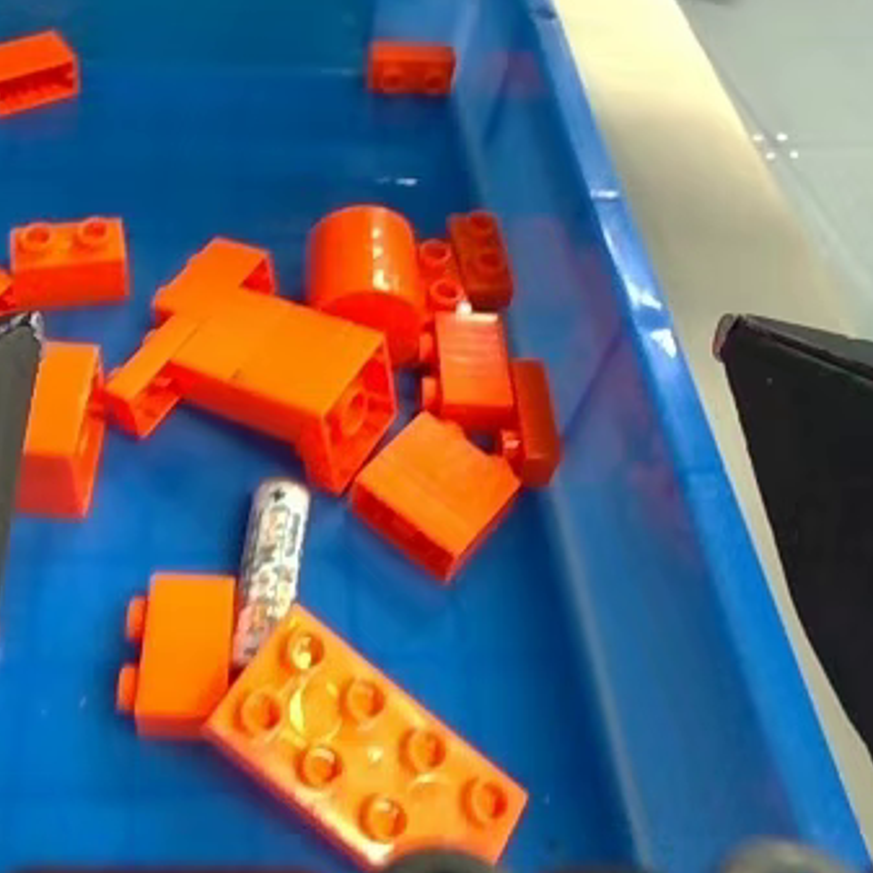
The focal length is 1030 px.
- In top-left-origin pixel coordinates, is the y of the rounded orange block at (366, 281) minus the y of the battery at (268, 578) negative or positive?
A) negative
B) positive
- A)
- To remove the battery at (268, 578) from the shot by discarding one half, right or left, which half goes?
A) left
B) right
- A)
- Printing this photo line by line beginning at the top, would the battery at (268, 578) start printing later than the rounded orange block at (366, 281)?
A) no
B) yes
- B)
